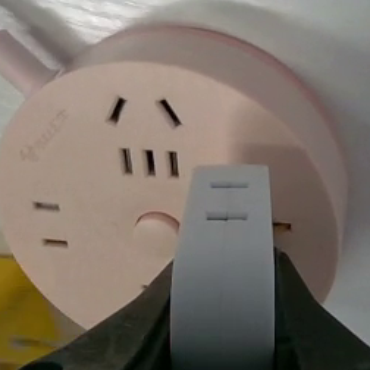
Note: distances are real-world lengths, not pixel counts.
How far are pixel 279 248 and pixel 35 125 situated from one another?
0.237ft

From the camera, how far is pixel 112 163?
6.05 inches

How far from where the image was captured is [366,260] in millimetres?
180

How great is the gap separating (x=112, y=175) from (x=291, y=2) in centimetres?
6.5

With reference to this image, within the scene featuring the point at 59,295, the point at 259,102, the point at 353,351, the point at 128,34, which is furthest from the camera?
the point at 59,295

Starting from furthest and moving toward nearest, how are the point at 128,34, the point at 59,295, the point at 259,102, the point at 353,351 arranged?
1. the point at 59,295
2. the point at 128,34
3. the point at 259,102
4. the point at 353,351

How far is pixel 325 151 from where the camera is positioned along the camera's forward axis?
0.15m

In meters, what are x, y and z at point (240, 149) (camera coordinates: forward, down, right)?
(0.142, -0.009, 0.014)

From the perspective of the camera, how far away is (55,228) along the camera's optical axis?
17.0 cm

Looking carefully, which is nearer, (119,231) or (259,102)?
(259,102)

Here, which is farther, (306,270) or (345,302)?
(345,302)

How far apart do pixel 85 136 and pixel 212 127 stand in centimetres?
3.4

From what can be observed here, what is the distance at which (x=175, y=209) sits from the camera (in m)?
0.16

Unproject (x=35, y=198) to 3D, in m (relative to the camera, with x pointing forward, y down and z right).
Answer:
(0.166, 0.004, -0.041)

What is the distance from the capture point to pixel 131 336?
8.9 centimetres

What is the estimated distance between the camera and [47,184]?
0.16 m

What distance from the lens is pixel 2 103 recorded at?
0.19 m

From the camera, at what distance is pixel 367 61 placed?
0.487ft

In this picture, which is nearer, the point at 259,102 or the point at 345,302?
the point at 259,102

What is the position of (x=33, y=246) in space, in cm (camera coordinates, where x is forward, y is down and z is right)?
(17.5, 1.8, -4.4)

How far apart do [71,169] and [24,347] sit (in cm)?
8.0
